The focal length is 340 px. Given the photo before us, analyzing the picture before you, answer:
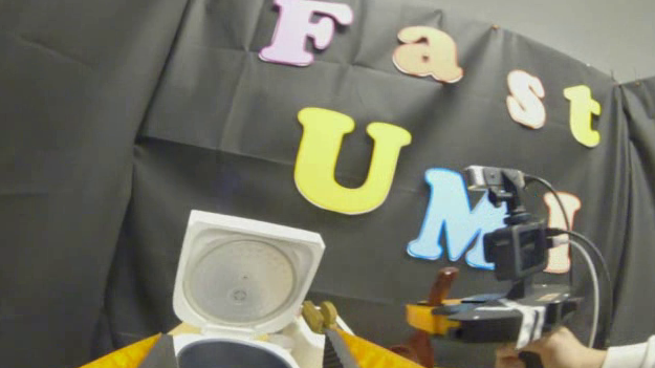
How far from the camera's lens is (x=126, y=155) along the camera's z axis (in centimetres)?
99.1

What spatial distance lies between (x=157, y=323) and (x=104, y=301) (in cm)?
23.0

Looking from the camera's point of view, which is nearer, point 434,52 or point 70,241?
point 70,241

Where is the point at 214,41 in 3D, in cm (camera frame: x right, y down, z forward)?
(-40.2, -62.9, 112.3)

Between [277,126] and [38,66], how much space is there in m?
0.751

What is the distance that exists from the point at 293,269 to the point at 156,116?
2.702ft

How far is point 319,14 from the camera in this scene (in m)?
1.167

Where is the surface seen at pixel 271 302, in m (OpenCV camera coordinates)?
(-0.100, 0.262, 0.610)

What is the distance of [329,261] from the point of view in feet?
3.367

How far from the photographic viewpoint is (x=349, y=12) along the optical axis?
1.169 meters

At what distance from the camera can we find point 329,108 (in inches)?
42.89

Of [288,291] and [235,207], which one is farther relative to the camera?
[235,207]

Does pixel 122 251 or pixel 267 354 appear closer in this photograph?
pixel 267 354

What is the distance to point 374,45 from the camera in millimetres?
1142

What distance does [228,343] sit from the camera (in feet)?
1.850

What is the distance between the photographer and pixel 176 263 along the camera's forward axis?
3.178 ft

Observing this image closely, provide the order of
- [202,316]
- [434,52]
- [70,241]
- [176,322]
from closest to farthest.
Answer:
1. [202,316]
2. [70,241]
3. [176,322]
4. [434,52]

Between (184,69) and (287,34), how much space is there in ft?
1.364

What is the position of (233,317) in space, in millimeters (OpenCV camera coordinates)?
(-175, 299, 592)

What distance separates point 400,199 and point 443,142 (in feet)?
0.889

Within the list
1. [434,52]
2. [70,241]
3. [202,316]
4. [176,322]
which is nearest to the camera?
[202,316]

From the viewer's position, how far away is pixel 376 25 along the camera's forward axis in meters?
1.162

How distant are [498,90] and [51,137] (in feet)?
4.791
